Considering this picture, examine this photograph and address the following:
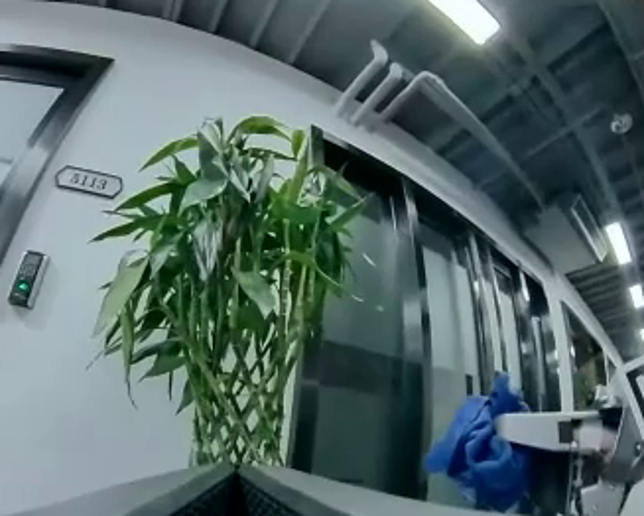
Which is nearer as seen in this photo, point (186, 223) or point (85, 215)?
point (186, 223)

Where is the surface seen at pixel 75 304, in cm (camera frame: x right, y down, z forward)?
(-76.4, 11.9, 71.4)

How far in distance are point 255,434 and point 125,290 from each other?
0.372 m

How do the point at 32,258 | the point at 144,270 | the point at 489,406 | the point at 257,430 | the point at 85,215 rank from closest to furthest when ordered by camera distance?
the point at 489,406
the point at 144,270
the point at 257,430
the point at 32,258
the point at 85,215

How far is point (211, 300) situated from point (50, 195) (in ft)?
2.922

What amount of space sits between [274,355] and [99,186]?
3.131 feet

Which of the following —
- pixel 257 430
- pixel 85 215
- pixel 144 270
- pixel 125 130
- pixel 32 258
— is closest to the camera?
pixel 144 270

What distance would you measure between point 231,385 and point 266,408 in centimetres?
9.2

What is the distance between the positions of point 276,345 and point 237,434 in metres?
0.196

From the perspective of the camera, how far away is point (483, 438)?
23.8 cm

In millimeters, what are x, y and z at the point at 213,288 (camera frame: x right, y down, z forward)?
(-191, 51, 503)

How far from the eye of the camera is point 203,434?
48.5cm

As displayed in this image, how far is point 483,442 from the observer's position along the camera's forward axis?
23.7cm

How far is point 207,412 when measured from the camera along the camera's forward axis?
19.37 inches

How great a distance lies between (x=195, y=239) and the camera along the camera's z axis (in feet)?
1.633

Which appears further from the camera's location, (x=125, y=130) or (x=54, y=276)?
(x=125, y=130)

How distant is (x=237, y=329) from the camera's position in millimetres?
509

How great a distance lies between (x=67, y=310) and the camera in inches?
27.21

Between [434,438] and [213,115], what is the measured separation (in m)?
2.090

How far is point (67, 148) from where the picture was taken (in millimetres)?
916

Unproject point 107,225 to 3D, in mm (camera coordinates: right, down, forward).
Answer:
(-747, -149, 886)

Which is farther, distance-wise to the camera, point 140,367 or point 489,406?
point 140,367

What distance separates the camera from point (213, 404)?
49.7 cm
